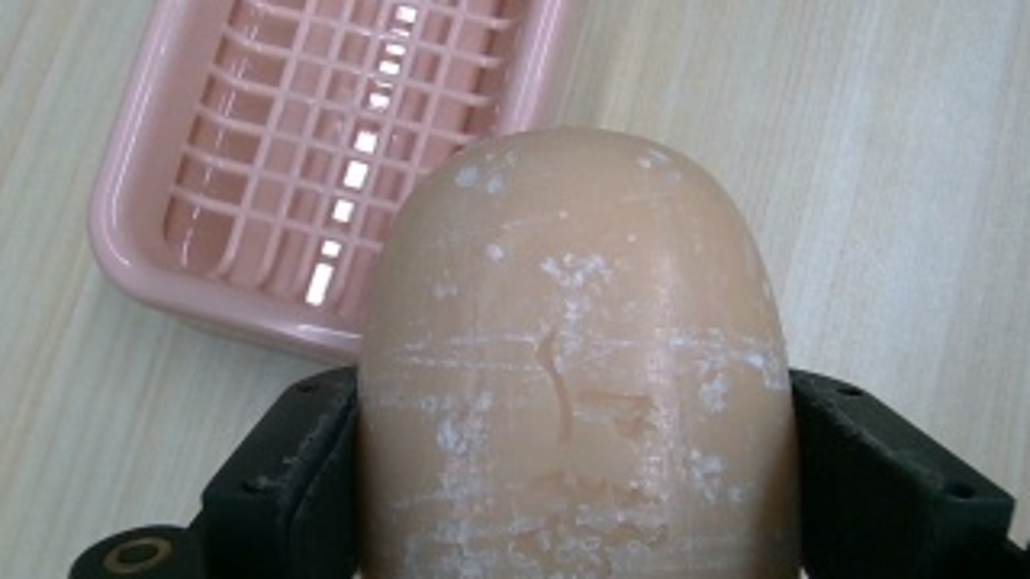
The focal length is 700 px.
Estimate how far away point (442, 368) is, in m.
0.08
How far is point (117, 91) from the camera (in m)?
0.18
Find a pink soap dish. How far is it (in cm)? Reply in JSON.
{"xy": [313, 156], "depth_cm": 16.3}
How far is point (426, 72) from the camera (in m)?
0.17
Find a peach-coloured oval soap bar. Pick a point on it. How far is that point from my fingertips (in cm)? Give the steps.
Where the fingertips would meet: pixel (572, 413), depth ~ 11.2 cm
Peach-coloured oval soap bar: pixel (574, 455), depth ~ 7.3 cm
Ahead = object depth - fingertip depth = 7.3 - 11.2 = -3.9 cm
Right of the fingertips ~ -0.3 cm
Down from the fingertips ~ 0.2 cm
Distance = sqrt(ahead**2 + right**2 + down**2) = sqrt((-3.9)**2 + (-0.3)**2 + 0.2**2) = 3.9 cm
